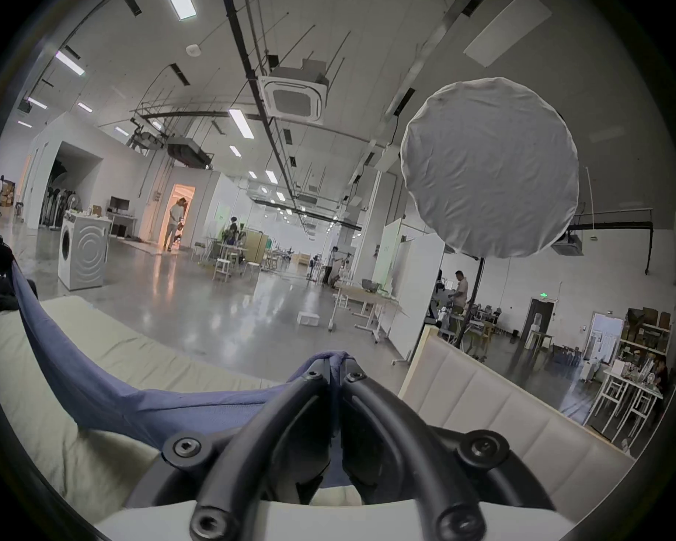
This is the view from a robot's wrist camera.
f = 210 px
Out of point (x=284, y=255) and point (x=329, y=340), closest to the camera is point (x=329, y=340).
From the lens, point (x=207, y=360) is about 5 ft away.
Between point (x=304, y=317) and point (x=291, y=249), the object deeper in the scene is point (x=291, y=249).
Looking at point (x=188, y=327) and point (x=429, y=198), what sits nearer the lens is point (x=429, y=198).
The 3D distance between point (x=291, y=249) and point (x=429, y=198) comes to 21 ft.
